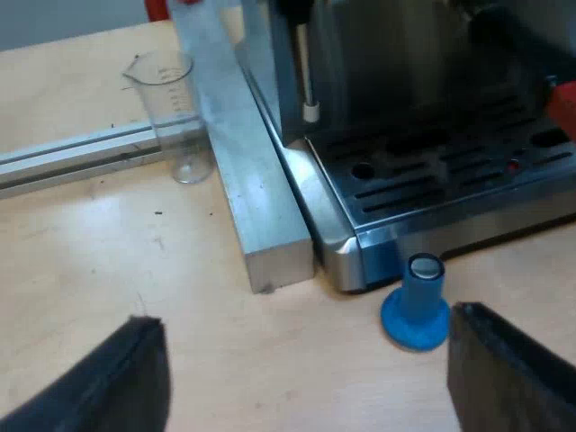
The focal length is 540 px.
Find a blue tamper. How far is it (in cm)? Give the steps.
Pixel: (416, 307)
Edge pixels: (382, 302), (446, 302)
Apparent size = 446 - 382 = 64 px
True size ≈ 4.6 cm
Depth = focal length · true size / apparent size = 540 · 4.6 / 64 = 38.8 cm
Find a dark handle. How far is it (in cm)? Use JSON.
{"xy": [508, 31], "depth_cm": 29.2}
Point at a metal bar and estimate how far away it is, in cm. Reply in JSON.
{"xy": [244, 180], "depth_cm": 44.5}
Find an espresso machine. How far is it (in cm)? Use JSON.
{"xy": [386, 53], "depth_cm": 43.3}
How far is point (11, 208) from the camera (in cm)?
51.7
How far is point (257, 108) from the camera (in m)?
0.515
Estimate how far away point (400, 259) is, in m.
0.405
